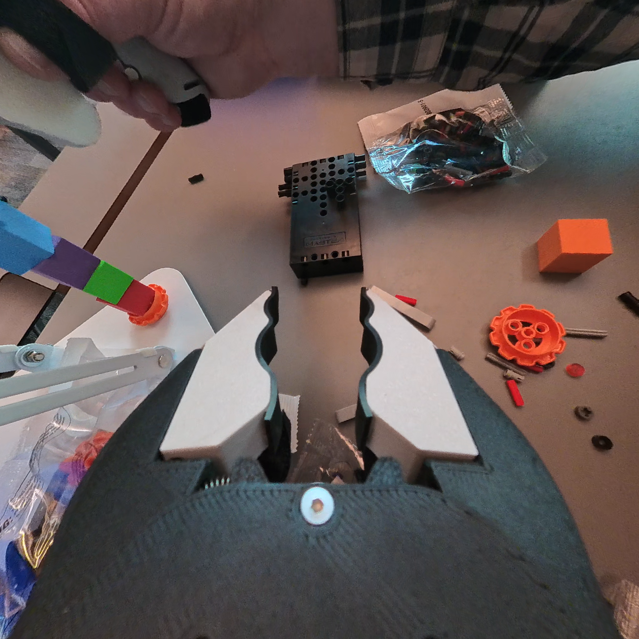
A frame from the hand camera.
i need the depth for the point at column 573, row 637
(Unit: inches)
1.4
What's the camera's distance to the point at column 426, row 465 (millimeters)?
60
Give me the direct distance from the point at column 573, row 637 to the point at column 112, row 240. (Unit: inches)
15.6
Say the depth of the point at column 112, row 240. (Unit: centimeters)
29.9
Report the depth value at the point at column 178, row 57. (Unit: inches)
6.4
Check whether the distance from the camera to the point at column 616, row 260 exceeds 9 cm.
Yes.
